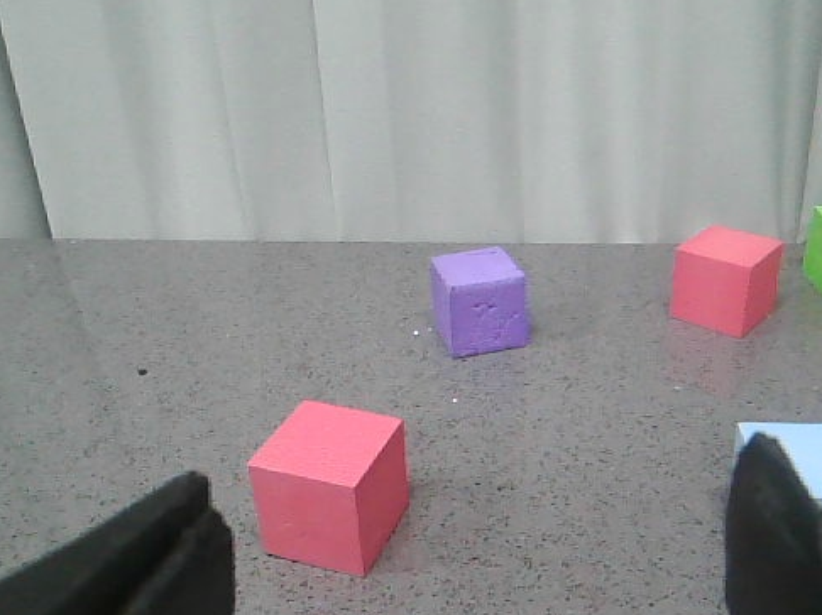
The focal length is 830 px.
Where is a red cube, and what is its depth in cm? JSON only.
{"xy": [330, 472], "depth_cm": 40.6}
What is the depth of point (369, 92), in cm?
73.9
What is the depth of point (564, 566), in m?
0.432
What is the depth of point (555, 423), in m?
0.544
